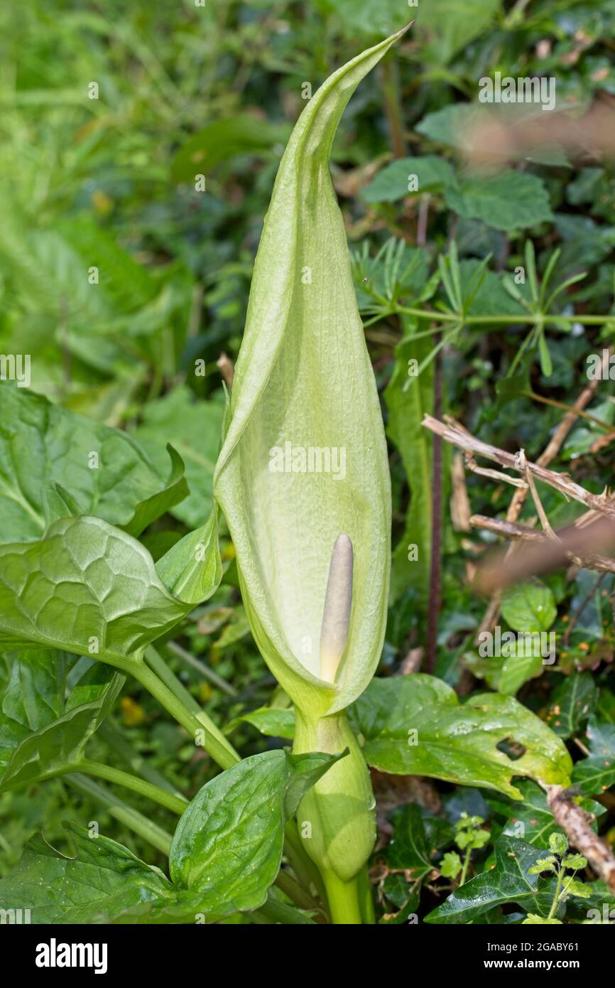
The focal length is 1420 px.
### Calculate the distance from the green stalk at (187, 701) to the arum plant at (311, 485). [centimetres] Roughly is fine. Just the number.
9

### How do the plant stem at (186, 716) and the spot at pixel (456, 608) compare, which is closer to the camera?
plant stem at (186, 716)

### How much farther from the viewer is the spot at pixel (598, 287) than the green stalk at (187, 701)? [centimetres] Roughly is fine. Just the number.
9

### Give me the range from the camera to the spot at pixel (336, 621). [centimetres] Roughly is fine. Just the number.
37

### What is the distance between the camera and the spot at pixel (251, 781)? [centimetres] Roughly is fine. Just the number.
36

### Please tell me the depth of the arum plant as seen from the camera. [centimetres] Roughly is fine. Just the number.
38

